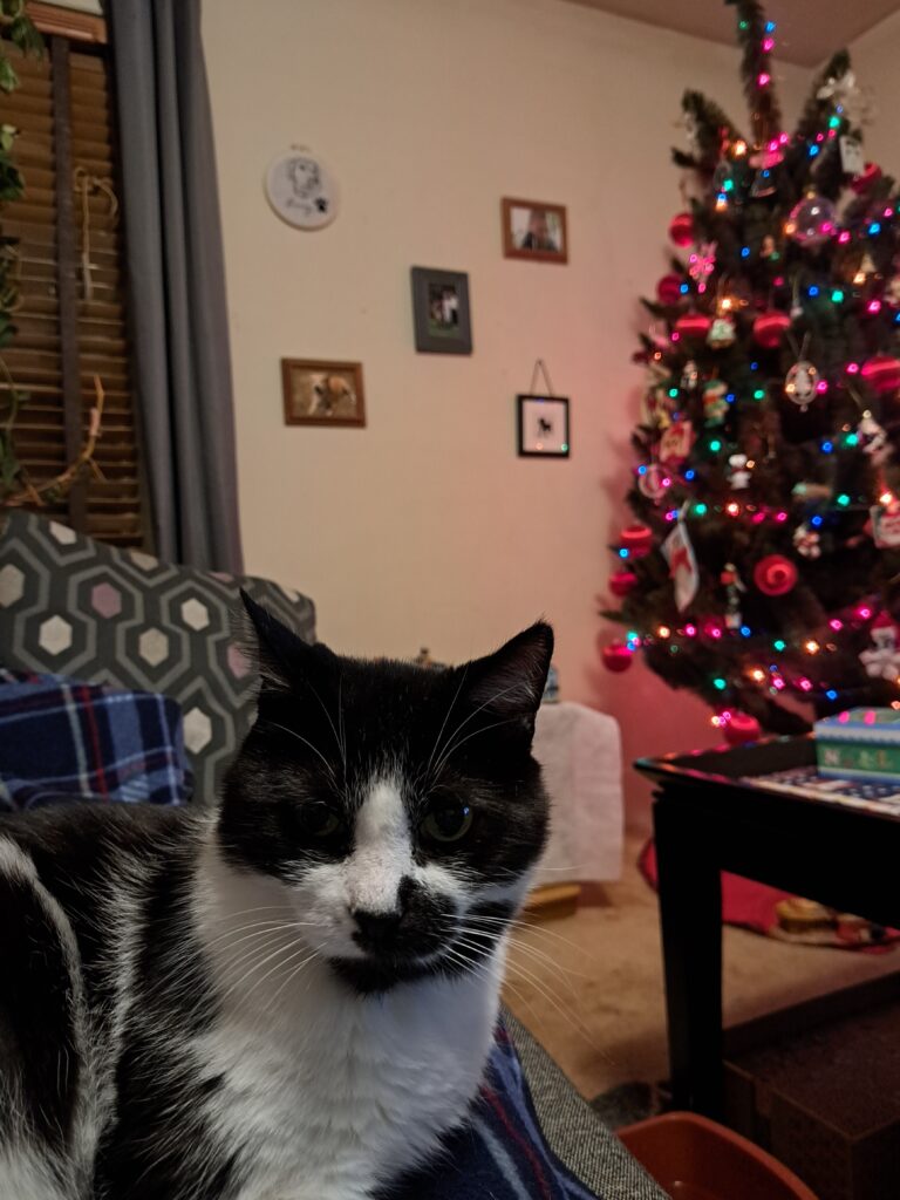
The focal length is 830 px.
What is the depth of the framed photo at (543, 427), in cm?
236.4
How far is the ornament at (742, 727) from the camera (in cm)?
190.0
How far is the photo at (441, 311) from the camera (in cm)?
221.7
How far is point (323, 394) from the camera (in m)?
2.079
